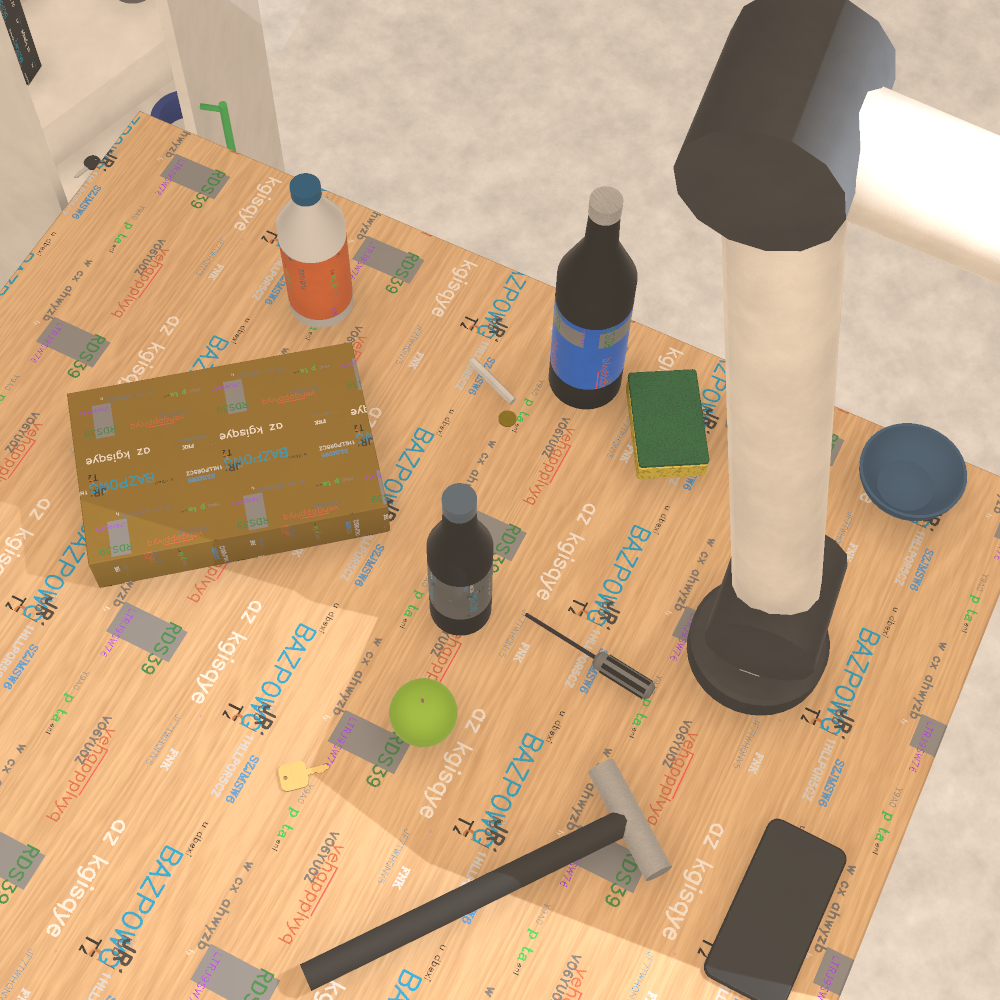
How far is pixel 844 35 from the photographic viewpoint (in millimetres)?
918

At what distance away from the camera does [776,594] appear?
1.382 metres

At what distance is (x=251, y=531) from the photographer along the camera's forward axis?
1.573m

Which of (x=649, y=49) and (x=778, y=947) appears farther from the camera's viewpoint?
(x=649, y=49)

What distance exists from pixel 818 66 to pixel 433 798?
83.0 cm

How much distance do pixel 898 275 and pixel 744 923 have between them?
5.431 feet

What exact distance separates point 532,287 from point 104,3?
87.3 centimetres

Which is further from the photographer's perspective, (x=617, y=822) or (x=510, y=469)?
(x=510, y=469)

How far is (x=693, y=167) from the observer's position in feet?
3.044

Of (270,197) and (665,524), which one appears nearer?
(665,524)

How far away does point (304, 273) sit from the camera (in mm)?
1656

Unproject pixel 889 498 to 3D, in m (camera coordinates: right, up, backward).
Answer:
(0.390, 0.002, -1.658)

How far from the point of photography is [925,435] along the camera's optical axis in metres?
1.664

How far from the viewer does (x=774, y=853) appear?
148.8 centimetres

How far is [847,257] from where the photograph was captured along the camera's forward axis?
2.868 metres

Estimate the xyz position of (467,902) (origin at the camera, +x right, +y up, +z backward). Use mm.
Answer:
(-28, -352, -1448)

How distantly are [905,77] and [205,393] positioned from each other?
1.879m

